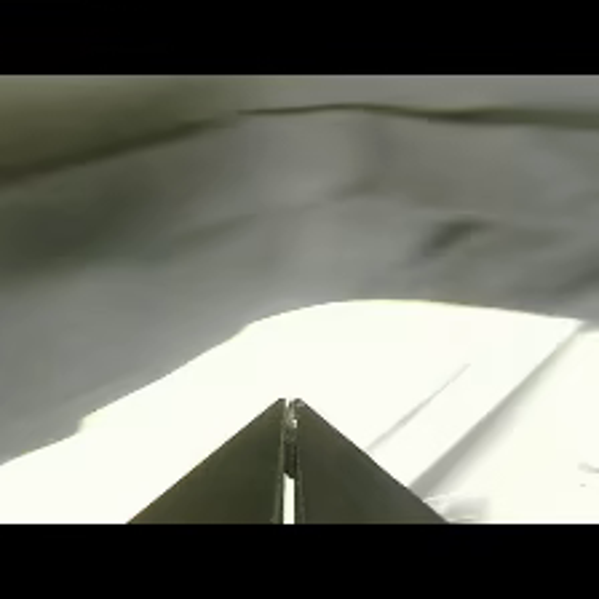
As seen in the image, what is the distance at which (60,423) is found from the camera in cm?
28.8

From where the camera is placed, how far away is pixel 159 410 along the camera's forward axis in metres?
0.331

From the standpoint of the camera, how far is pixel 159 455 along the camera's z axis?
0.343 m

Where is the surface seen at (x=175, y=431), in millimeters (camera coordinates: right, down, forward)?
(-56, 66, 345)

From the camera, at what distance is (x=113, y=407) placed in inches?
12.13

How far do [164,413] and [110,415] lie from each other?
0.033 meters

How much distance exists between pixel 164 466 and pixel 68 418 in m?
0.076

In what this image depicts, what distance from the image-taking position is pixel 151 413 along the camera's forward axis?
0.327 m

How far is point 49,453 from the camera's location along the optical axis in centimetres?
29.0

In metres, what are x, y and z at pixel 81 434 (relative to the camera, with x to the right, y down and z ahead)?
(-0.092, 0.058, 0.300)

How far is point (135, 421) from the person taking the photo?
0.321 meters

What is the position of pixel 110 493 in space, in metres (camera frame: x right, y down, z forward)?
(-0.085, 0.093, 0.326)

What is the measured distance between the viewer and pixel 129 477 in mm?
333

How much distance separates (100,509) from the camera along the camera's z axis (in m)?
0.324
